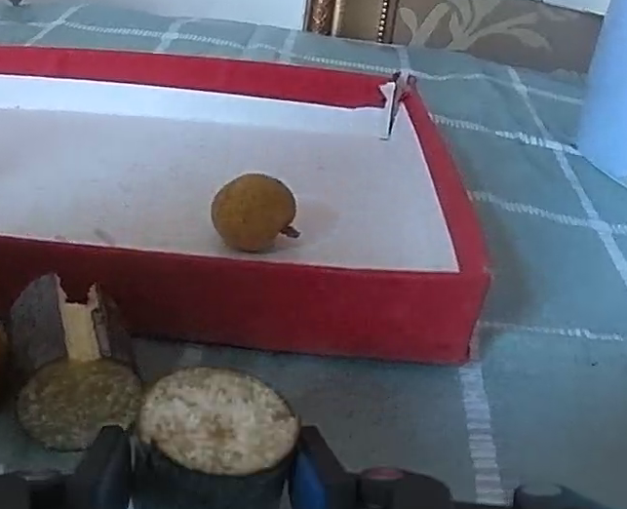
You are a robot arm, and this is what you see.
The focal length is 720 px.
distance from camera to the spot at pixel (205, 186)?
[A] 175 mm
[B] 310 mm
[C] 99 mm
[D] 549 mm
B

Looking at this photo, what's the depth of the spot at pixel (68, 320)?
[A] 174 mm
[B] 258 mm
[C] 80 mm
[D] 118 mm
A

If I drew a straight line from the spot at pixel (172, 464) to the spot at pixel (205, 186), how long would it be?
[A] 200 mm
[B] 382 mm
A

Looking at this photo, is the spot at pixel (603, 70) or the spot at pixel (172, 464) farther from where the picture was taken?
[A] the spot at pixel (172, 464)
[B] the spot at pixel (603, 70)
B

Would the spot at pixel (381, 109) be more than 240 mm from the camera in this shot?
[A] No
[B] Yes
B

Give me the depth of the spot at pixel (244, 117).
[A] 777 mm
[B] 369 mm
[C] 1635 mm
B

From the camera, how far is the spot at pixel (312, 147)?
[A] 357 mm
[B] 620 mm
A

